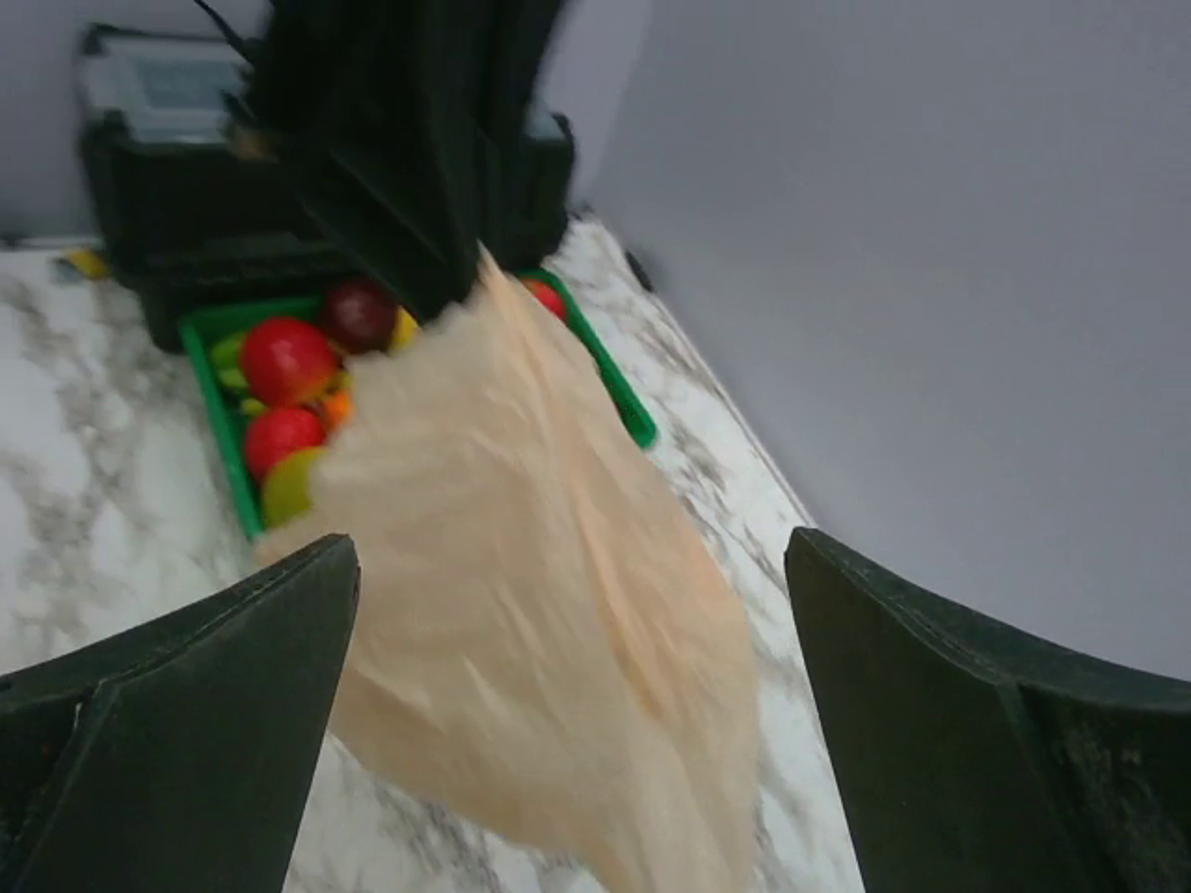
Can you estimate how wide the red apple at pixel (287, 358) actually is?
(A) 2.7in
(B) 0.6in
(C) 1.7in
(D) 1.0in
A
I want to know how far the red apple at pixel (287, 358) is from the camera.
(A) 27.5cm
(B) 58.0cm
B
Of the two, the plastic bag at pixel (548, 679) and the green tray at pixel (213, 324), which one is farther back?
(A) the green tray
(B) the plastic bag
A
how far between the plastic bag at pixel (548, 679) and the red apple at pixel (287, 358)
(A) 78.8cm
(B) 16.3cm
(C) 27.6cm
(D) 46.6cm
D
